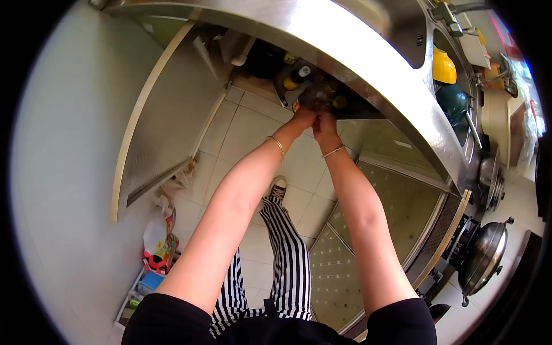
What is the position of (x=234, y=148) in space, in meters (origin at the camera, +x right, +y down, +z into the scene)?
(-0.245, -0.149, 0.898)

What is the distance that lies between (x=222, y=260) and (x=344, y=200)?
25.9cm

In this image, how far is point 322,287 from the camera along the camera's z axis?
2.642 feet

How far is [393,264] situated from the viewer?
0.202m

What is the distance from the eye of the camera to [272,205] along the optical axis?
86.7 cm

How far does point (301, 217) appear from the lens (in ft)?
3.439

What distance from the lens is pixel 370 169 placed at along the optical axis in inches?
32.30

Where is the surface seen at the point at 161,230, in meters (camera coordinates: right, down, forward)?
(-0.596, 0.266, 0.703)

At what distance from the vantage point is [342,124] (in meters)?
0.946

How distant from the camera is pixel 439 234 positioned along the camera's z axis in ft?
1.697

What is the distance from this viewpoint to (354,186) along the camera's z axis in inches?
12.88

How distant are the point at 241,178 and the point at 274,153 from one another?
0.302 ft

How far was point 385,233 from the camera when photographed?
0.850 ft

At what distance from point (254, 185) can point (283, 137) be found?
4.89 inches

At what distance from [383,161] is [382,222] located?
0.603 m

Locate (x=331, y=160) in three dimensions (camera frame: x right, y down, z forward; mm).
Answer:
(114, -38, 389)
